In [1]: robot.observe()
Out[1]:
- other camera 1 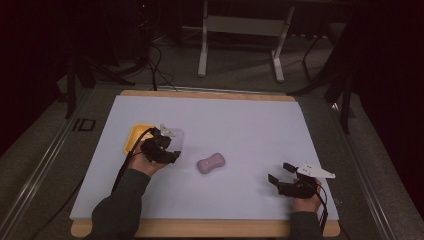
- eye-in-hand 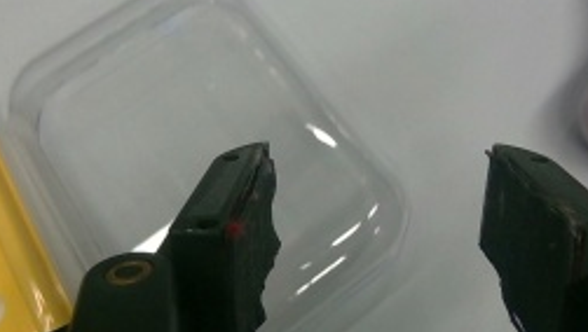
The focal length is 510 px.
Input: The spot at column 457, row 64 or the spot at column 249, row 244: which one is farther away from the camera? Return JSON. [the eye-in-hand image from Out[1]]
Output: {"value": "spot at column 457, row 64"}
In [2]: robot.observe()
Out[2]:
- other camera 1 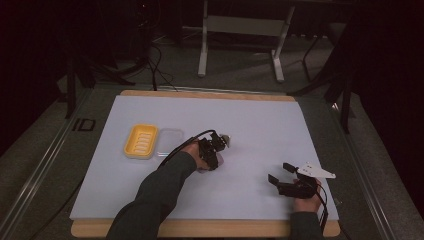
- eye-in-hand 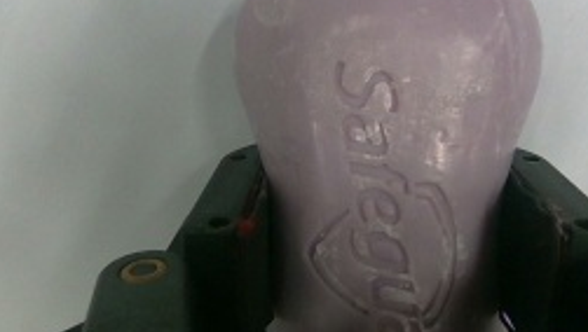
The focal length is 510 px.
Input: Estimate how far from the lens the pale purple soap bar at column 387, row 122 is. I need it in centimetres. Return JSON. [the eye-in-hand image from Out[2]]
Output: {"value_cm": 7.1}
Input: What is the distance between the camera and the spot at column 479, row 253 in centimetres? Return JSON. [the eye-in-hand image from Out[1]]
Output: {"value_cm": 16.5}
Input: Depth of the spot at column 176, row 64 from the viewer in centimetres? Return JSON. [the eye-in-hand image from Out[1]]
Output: {"value_cm": 20.4}
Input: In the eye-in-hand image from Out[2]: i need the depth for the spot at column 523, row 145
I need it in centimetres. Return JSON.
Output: {"value_cm": 10.2}
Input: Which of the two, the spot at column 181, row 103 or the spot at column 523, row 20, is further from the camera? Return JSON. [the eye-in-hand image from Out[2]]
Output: {"value": "spot at column 181, row 103"}
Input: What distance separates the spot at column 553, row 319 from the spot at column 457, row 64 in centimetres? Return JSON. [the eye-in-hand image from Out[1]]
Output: {"value_cm": 13.3}
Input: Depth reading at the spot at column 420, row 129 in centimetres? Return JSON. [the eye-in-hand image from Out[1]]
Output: {"value_cm": 18.2}
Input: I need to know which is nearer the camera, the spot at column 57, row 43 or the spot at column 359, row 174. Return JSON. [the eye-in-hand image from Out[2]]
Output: {"value": "spot at column 359, row 174"}
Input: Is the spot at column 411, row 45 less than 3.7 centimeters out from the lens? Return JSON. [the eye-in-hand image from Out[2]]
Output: {"value": false}
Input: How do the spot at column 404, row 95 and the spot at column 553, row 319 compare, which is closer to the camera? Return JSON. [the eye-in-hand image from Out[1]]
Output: {"value": "spot at column 553, row 319"}
